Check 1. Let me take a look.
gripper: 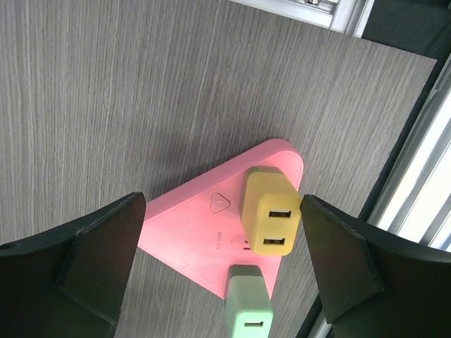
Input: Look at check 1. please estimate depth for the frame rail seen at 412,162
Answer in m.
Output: 0.209 metres
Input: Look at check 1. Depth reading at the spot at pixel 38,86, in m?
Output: 0.219 metres
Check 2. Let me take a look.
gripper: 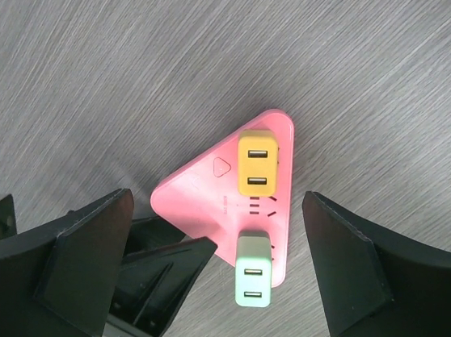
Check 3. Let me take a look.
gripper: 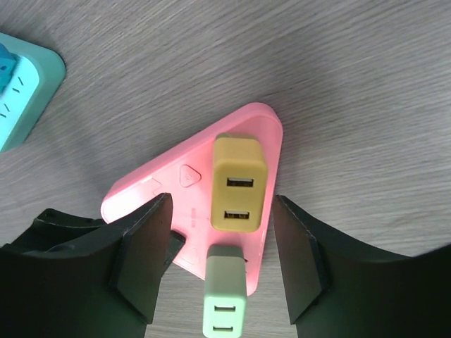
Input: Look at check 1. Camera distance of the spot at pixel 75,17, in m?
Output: 0.198 metres
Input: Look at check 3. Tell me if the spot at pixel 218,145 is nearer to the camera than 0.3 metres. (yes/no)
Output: yes
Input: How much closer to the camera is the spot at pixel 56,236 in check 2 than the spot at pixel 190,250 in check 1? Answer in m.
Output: 0.122 metres
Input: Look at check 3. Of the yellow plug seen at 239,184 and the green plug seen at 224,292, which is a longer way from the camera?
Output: the green plug
